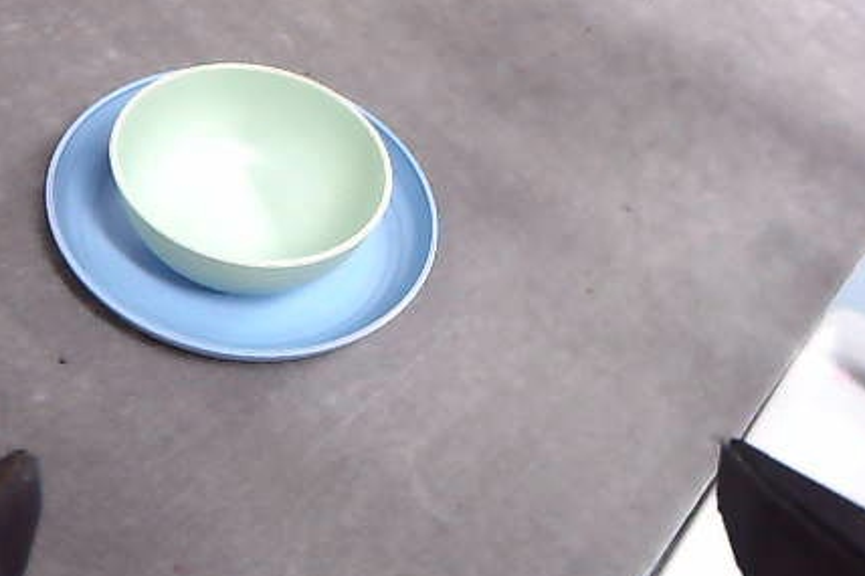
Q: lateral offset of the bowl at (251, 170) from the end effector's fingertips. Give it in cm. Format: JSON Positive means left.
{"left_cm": 7.5}
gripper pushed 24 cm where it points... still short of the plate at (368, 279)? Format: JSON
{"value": true}
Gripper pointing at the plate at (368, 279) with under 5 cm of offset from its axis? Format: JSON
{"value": false}
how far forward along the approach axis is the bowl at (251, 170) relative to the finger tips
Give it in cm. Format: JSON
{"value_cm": 39.0}
